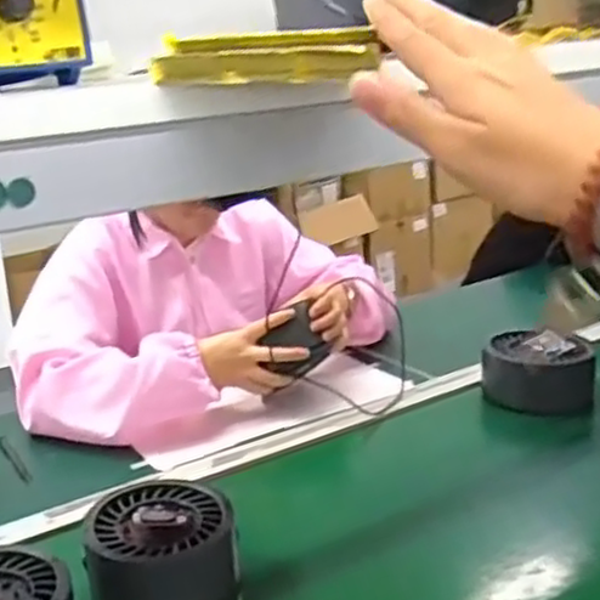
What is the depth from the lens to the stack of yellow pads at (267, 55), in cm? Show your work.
Edges: (150, 65), (386, 52)
Real size parallel to the image plane ≈ 11.2 cm
Size in the image = √((386 - 150)² + (65 - 52)²) = 236 px
Focal length ≈ 820 px
Depth = focal length · real size / size in the image = 820 · 11.2 / 236 = 38.9 cm
